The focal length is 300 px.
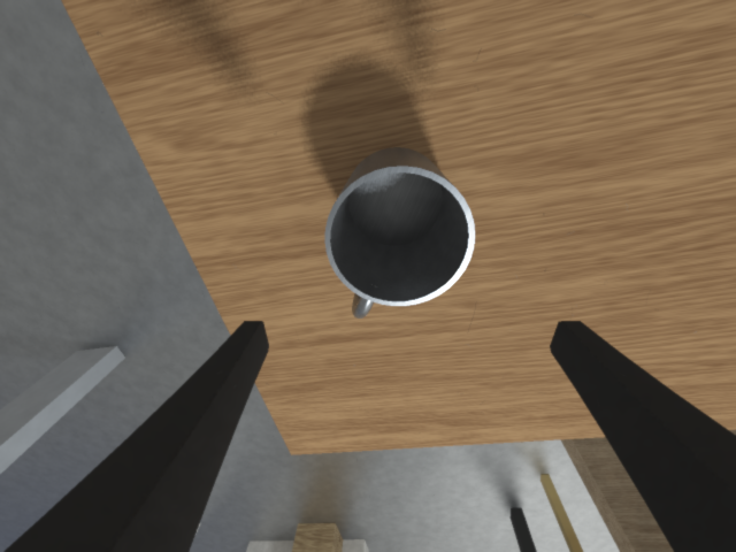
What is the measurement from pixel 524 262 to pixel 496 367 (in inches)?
4.90

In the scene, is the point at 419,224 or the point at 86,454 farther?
the point at 86,454

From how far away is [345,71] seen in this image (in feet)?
0.670

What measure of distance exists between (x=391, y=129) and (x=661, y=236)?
236 mm

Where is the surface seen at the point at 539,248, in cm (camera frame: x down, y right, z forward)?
(-2.3, 14.6, 25.6)

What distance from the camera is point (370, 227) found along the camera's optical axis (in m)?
0.251

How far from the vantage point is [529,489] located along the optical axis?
69.31 inches

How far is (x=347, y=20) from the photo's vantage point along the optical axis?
191 mm

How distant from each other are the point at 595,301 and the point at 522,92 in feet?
0.642

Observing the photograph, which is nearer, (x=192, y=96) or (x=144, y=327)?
(x=192, y=96)

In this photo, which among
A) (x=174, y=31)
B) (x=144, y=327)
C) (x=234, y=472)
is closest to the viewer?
(x=174, y=31)

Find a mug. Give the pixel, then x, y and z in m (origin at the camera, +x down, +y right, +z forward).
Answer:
(398, 231), at (-0.037, 0.026, 0.252)

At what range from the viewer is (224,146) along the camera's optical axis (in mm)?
231

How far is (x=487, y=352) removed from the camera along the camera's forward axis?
1.027ft

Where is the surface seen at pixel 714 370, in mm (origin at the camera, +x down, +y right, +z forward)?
(97, 355, 307)

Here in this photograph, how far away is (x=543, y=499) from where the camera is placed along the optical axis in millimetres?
1804

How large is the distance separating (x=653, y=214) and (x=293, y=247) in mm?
294

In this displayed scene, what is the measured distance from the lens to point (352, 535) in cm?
216.2
